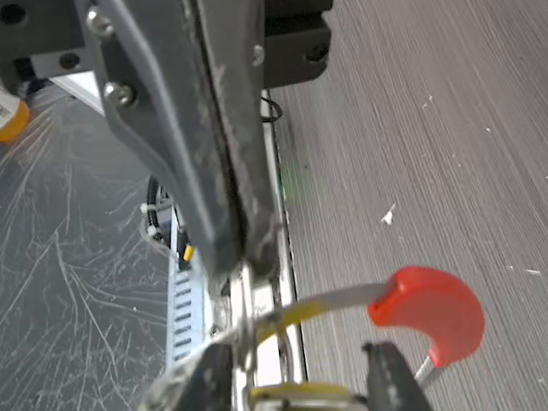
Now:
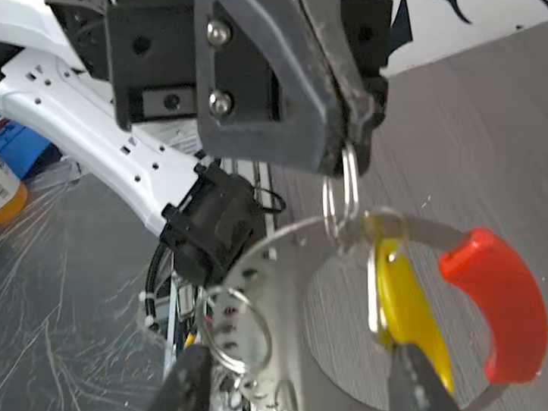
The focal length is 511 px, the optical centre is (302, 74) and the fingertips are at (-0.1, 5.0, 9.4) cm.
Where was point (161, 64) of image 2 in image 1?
[44, 31]
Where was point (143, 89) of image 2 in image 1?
[29, 54]
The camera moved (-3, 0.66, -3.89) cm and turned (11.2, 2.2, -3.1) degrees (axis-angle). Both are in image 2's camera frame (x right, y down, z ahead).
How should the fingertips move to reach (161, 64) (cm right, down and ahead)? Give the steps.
Match in image 1: (44, 31)
Lens distortion: small
With the camera's turn undone = (44, 31) rotated by (-11.2, -2.2, 3.1) degrees = (19, 117)
Disparity in x = 19 - 161 = -142 px
Pixels from centre = 19 - 302 = -283 px
Depth = (focal length · move right - pixels from centre · move ahead) / disparity = (511 · (-3) - (-283) · (-3.89)) / (-142) = (-1533 - 1100.87) / (-142) = -2633.87 / (-142) = 18.5 cm
Right of the camera = (x - centre x) · depth / focal length = (161 - 302) · 18.5 / 511 = -5.1 cm
Down from the camera = (y - centre y) · depth / focal length = (64 - 74) · 18.5 / 511 = -0.4 cm
Offset = (right, down, depth) - fingertips = (-5.1, -0.4, 18.5) - (-0.1, 5.0, 9.4) = (-5.0, -5.4, 9.1) cm
Would closing now pinch that exact spot? no
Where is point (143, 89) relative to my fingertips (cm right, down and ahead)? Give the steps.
Match in image 1: (29, 54)
Lens distortion: small
With the camera's turn undone = (29, 54) rotated by (-11.2, -2.2, 3.1) degrees = (-1, 139)
Disparity in x = -1 - 143 = -144 px
Pixels from centre = -1 - 302 = -303 px
Depth = (focal length · move right - pixels from centre · move ahead) / disparity = (511 · (-3) - (-303) · (-3.89)) / (-144) = (-1533 - 1178.67) / (-144) = -2711.67 / (-144) = 18.8 cm
Right of the camera = (x - centre x) · depth / focal length = (143 - 302) · 18.8 / 511 = -5.8 cm
Down from the camera = (y - centre y) · depth / focal length = (89 - 74) · 18.8 / 511 = 0.6 cm
Offset = (right, down, depth) - fingertips = (-5.8, 0.6, 18.8) - (-0.1, 5.0, 9.4) = (-5.7, -4.4, 9.4) cm
Would closing now pinch that exact spot? no
